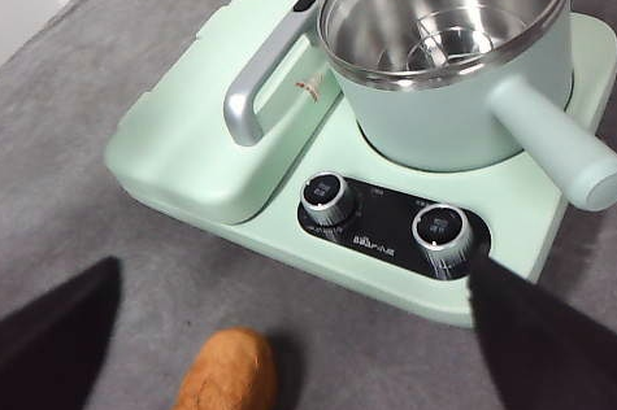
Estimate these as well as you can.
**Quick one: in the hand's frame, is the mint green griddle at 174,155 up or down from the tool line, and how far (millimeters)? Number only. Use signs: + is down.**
109

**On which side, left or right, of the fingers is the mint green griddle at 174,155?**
left

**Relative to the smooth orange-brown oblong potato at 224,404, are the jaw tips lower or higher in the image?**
higher

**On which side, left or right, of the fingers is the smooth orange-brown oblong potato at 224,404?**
left

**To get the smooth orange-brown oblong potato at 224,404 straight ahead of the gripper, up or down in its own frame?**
down

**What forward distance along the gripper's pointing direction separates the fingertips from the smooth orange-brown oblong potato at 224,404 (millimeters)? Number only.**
166

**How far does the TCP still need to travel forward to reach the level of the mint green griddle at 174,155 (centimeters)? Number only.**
31.5

